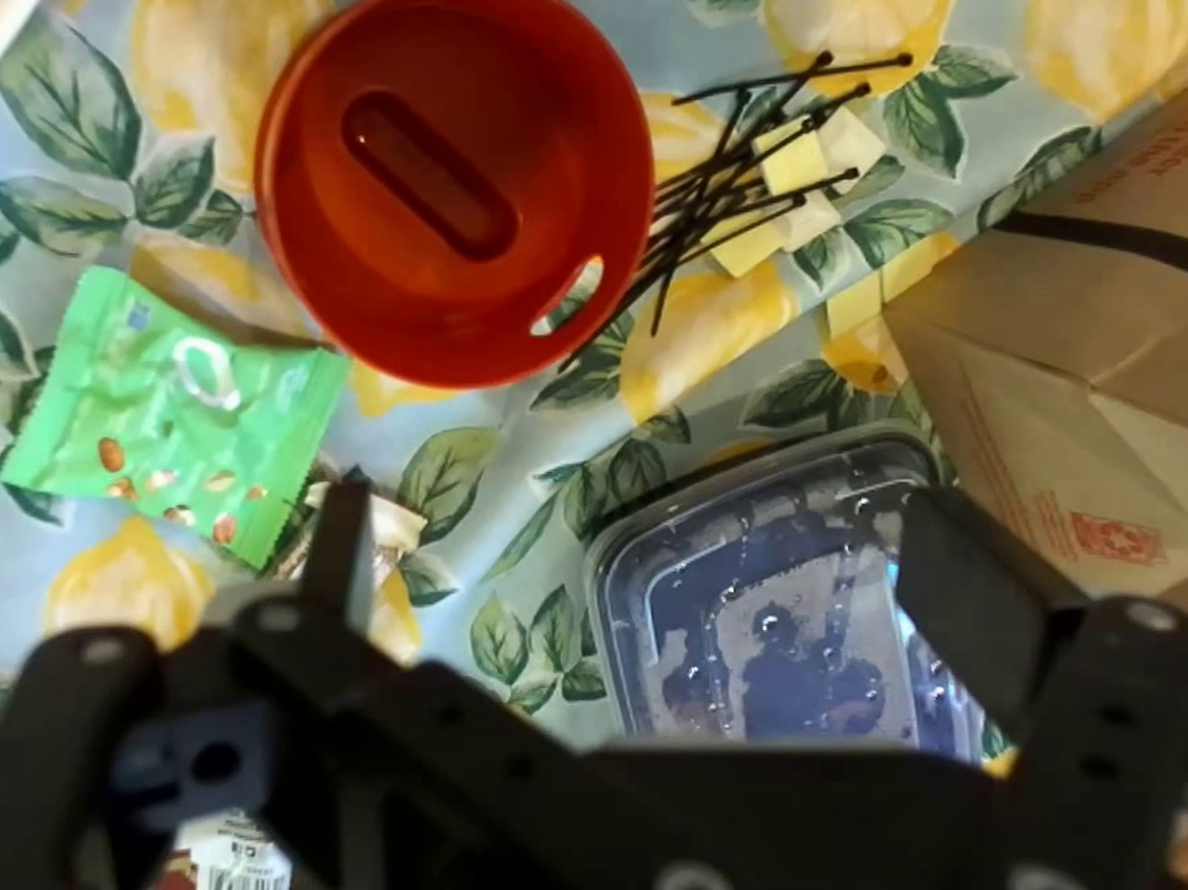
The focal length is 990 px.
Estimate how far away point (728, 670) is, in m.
0.38
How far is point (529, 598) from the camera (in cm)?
41.2
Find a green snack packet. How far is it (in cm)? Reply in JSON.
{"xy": [175, 422], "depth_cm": 33.9}
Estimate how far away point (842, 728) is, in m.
0.40
